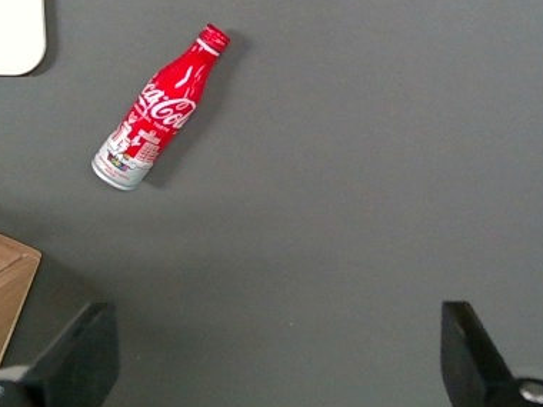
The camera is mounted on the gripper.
The estimated width of the coke bottle seen at x=166, y=102 is 2.0 in.
In real life, the coke bottle seen at x=166, y=102 is about 7.3 in long.
